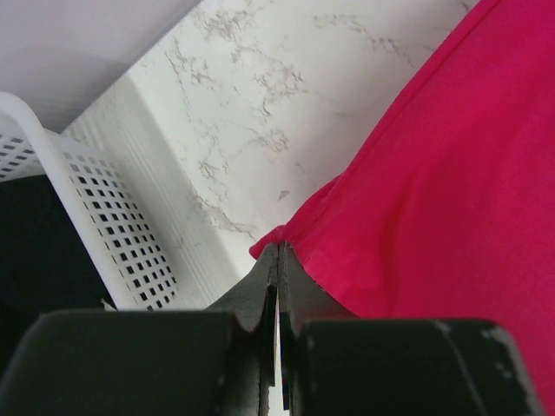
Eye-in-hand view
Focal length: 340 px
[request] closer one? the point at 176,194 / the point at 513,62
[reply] the point at 513,62
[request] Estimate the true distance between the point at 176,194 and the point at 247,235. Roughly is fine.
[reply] about 8 cm
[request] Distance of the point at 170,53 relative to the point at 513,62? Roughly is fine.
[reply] about 25 cm
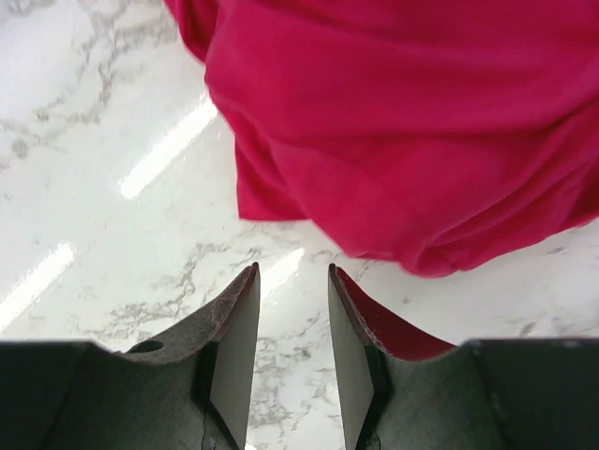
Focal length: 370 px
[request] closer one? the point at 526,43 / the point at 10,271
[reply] the point at 526,43
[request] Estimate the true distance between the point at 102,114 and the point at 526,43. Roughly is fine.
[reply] about 25 cm
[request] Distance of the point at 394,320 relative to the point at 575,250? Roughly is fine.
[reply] about 20 cm
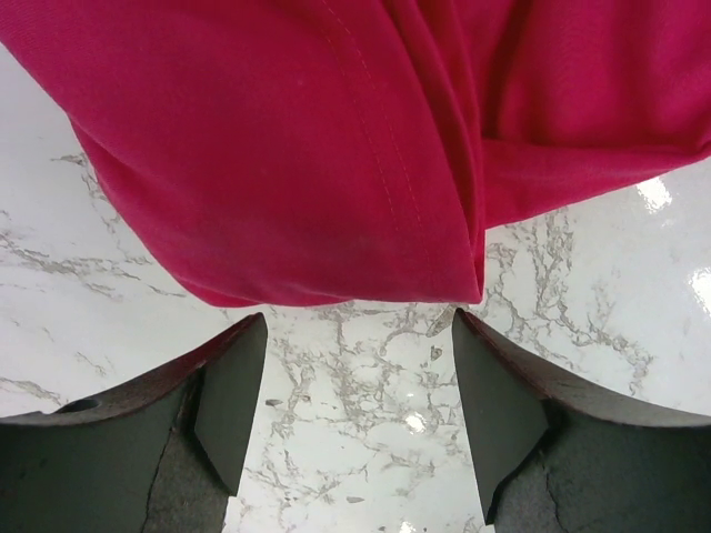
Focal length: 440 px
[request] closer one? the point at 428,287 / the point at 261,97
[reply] the point at 261,97
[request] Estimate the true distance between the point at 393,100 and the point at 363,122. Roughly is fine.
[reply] about 1 cm
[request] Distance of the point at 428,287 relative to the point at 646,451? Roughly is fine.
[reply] about 9 cm
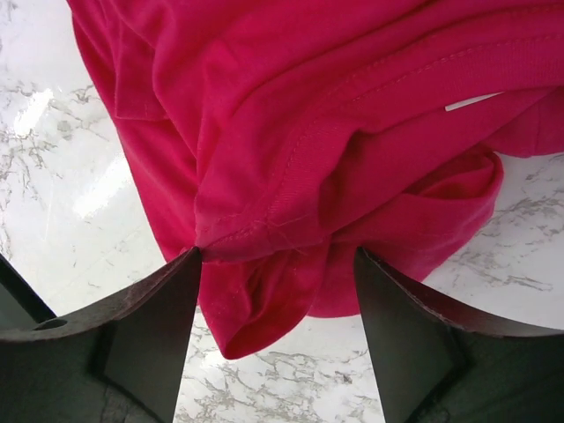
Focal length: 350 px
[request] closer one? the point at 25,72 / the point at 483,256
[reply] the point at 483,256
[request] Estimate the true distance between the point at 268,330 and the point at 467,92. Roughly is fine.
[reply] about 13 cm
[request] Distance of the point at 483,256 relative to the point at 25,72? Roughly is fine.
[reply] about 29 cm
